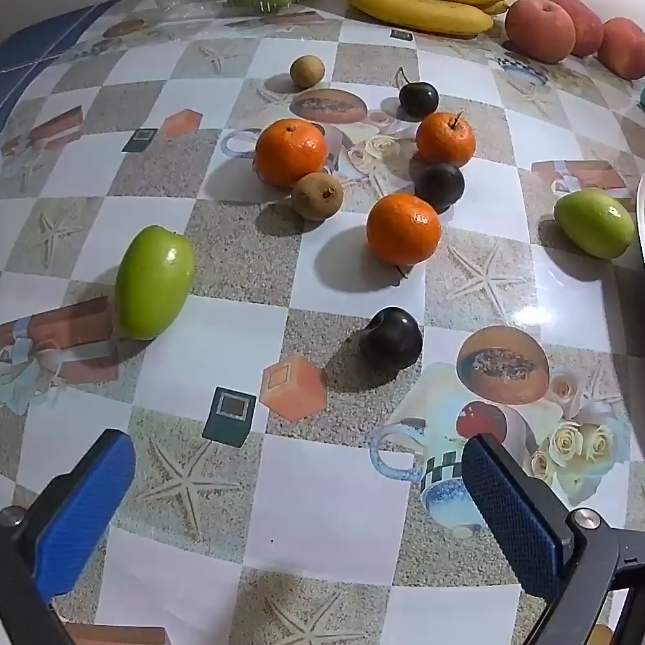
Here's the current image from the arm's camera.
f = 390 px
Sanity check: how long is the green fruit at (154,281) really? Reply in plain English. Based on the photo, the length of the green fruit at (154,281) is estimated at 5.2 cm.
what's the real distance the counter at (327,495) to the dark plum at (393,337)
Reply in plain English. distance from the counter at (327,495) to the dark plum at (393,337) is roughly 7.4 cm
